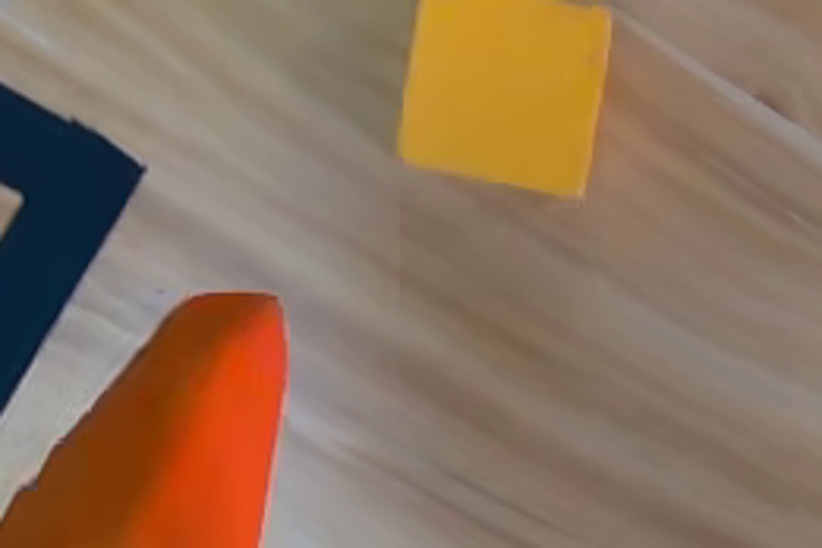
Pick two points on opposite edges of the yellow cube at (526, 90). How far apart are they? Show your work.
Real span ~ 3.9 cm
Edge pixels: (410, 68), (599, 104)
Span in pixels = sqrt((599 - 410)**2 + (104 - 68)**2) = 192 px
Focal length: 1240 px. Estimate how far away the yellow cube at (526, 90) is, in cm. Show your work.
Depth = focal length * real span / span in pixels = 1240 * 3.9 / 192 = 25.2 cm
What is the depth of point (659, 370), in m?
0.300
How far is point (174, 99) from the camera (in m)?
0.280
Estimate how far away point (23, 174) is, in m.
0.277
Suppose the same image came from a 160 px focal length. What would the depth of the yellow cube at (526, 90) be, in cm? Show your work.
Depth = focal length * real span / span in pixels = 160 * 3.9 / 192 = 3.2 cm
